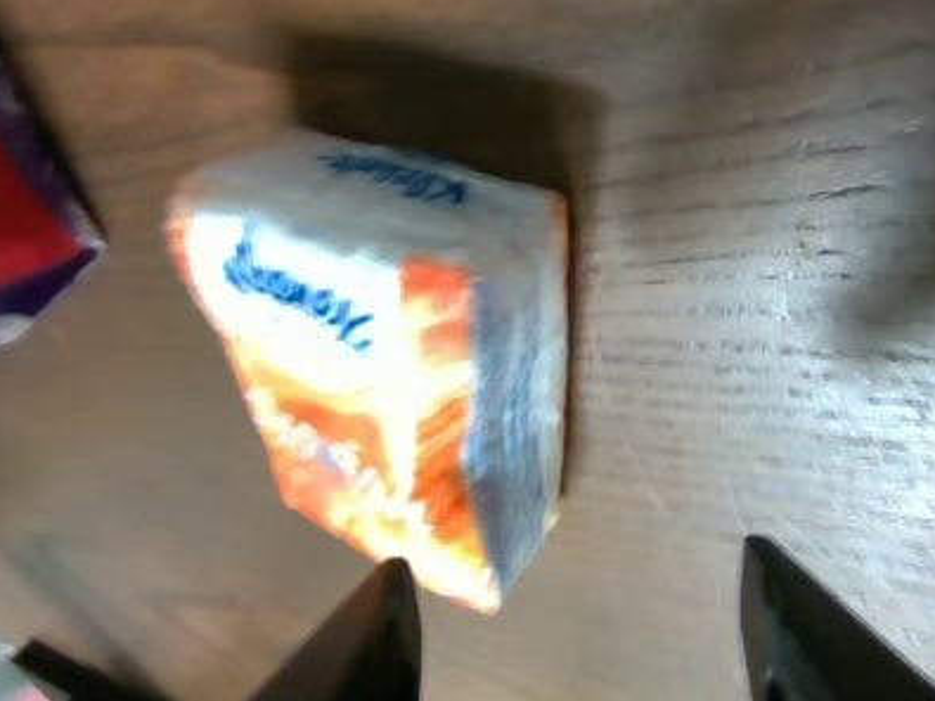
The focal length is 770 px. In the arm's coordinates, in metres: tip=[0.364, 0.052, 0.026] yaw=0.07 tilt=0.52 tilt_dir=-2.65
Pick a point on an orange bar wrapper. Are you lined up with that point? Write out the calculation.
Orange bar wrapper: at (370, 261)
Spot straight below the gripper: (675, 411)
Gap right in the picture ≈ -0.029 m
Gap up in the picture ≈ 0.038 m
Picture right, in the arm's axes = (cos(yaw), sin(yaw)) = (cos(0.07), sin(0.07)) = (0.998, 0.070)
Picture up, in the arm's axes = (-sin(yaw), cos(yaw)) = (-0.070, 0.998)
Move = gap right × picture right + gap up × picture up = -0.029 × (0.998, 0.070) + 0.038 × (-0.070, 0.998) = (-0.032, 0.036) m
Target = tip + move = (0.364, 0.052) + (-0.032, 0.036) = (0.332, 0.088) m
Length of the move = √((-0.032)² + 0.036²) = 0.048 m
Lined up (within 0.02 m)? 0.048 ≥ 0.02, so no
